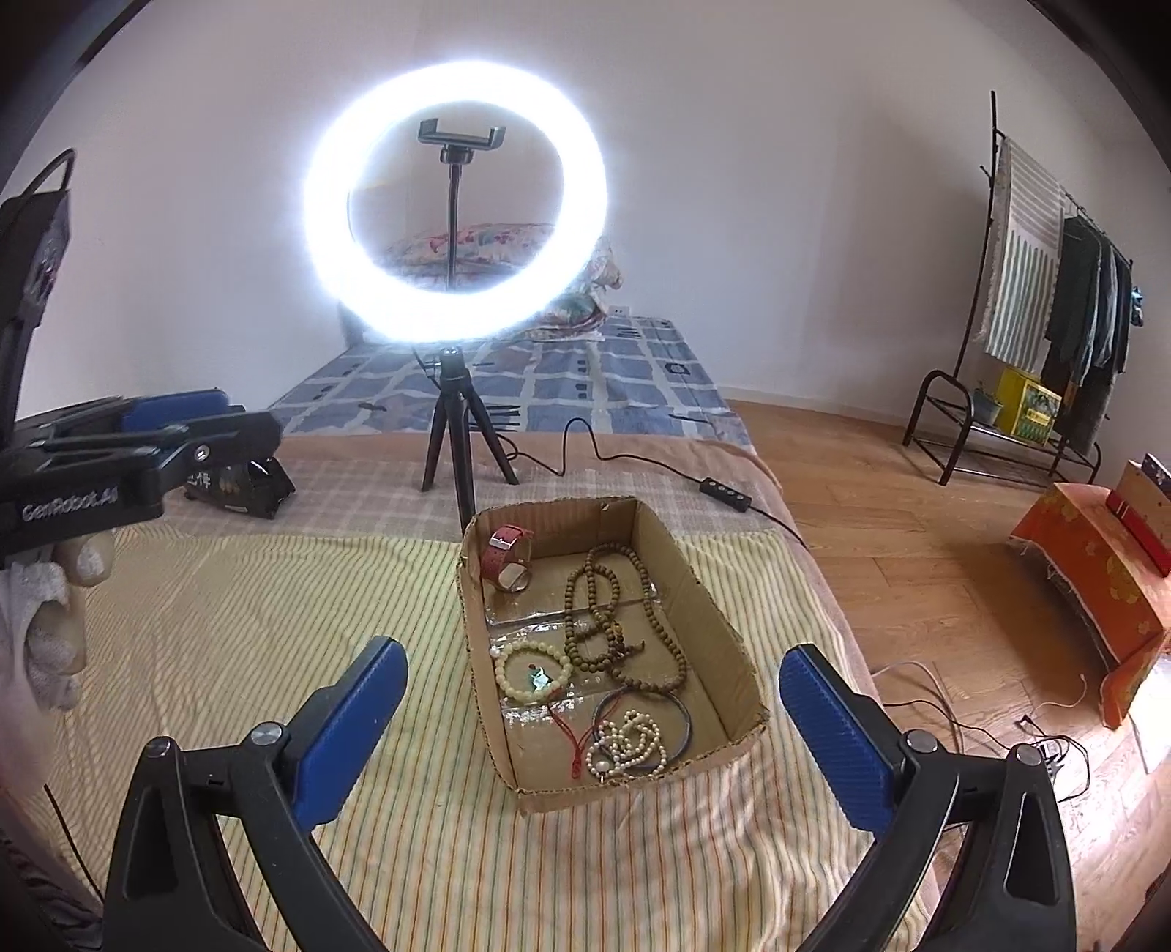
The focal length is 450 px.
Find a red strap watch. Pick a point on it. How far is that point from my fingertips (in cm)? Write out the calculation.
Where the fingertips would meet: at (592, 633), depth ≈ 12.9 cm
Red strap watch: at (506, 560), depth ≈ 37.1 cm
Ahead = object depth - fingertip depth = 37.1 - 12.9 = 24.2 cm
Right of the fingertips ≈ -7.0 cm
Down from the fingertips ≈ 0.6 cm
Straight-line distance = √(ahead² + right² + down²) = √(24.2² + (-7.0)² + 0.6²) = 25.2 cm
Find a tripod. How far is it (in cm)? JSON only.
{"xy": [457, 398], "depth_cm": 43.5}
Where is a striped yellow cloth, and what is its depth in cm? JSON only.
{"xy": [209, 636], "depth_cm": 31.6}
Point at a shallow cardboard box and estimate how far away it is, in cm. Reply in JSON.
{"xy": [530, 751], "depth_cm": 27.8}
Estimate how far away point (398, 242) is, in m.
1.006
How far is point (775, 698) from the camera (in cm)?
32.4
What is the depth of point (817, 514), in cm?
115.0
